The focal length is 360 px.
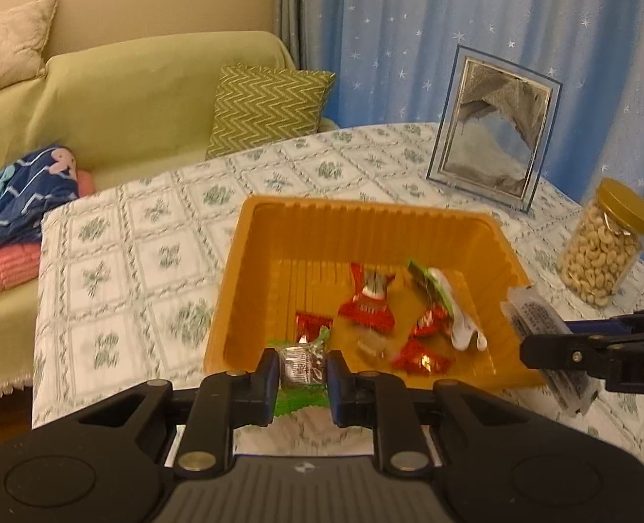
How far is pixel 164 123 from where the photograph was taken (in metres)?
1.117

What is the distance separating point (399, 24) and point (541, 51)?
44.7 cm

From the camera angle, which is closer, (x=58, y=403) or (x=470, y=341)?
(x=58, y=403)

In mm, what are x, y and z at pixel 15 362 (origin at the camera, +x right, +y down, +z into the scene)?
(-902, 296, 757)

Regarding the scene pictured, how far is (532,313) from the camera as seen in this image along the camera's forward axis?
18.8cm

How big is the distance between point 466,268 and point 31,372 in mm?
1170

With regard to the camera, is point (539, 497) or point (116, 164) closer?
point (539, 497)

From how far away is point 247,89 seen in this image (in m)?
1.030

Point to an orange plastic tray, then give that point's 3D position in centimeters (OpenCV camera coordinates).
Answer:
(265,234), at (-5.7, -2.7, 36.2)

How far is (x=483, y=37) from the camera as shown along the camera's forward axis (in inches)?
26.29

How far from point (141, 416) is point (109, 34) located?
5.115 ft

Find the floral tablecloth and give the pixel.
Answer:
(129,254)

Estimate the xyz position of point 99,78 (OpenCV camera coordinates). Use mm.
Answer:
(-721, -609, 916)

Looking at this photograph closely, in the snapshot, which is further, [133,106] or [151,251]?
[133,106]

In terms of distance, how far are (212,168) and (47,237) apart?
0.267 m

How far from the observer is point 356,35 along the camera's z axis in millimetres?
1045

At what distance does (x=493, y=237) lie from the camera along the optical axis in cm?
35.2

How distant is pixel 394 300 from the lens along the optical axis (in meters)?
0.356

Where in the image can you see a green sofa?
[119,98]

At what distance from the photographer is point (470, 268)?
38.0cm
